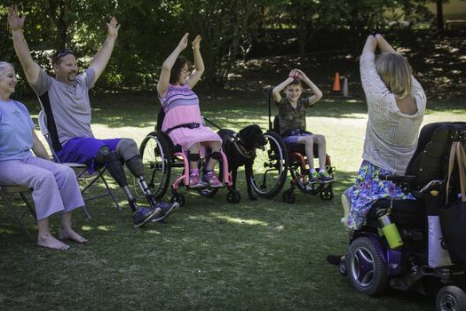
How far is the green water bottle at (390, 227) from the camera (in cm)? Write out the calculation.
Edges: (380, 210), (398, 248)
Physical size: about 25.0 cm
Size in the image = sqrt((398 - 380)^2 + (248 - 210)^2) = 42 px
Focal length: about 720 px
Distance = focal length * physical size / size in the image = 720 * 25.0 / 42 = 428.6 cm
